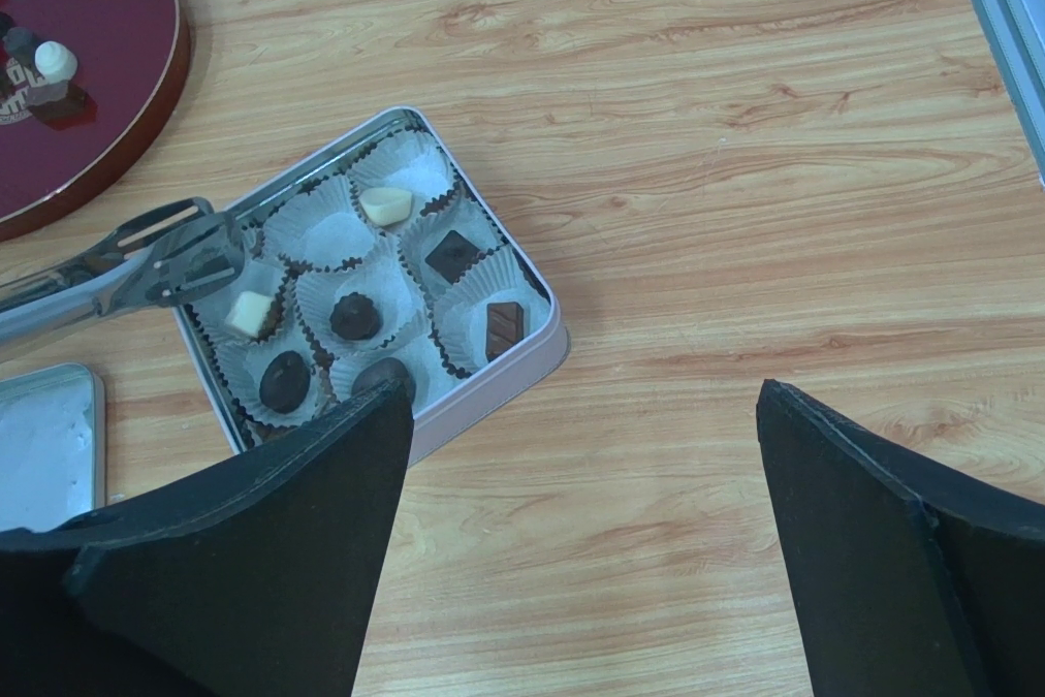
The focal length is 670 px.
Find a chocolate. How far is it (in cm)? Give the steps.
Position in the image: (287, 378)
Edge pixels: (272, 409), (300, 354)
Size in pixels = √((300 − 272)² + (409 − 354)²) = 62 px
True size ≈ 3.5 cm
Distance = focal length × true size ÷ size in pixels = 670 × 3.5 ÷ 62 = 37.8 cm
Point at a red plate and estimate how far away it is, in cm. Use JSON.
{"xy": [21, 171], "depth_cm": 49.7}
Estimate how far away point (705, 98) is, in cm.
45.7
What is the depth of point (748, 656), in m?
0.329
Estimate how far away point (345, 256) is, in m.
0.403
